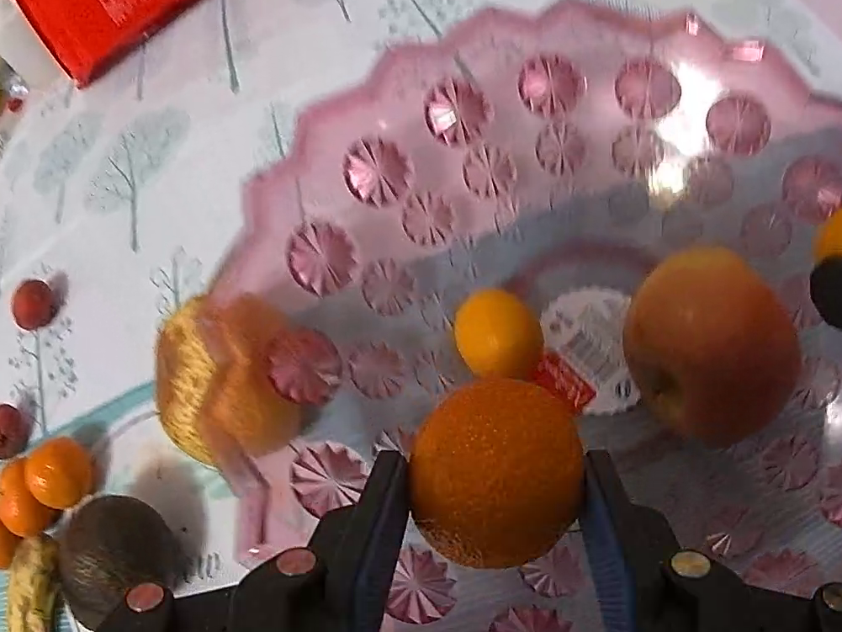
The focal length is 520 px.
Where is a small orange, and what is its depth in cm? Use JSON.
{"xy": [499, 331], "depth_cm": 18.5}
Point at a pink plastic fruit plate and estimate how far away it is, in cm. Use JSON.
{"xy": [573, 103], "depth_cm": 21.0}
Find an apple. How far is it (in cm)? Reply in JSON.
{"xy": [712, 347], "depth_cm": 14.8}
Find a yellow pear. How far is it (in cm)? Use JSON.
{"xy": [211, 380], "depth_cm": 15.3}
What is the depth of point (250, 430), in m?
0.153
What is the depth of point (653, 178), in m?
0.216
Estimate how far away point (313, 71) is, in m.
0.286
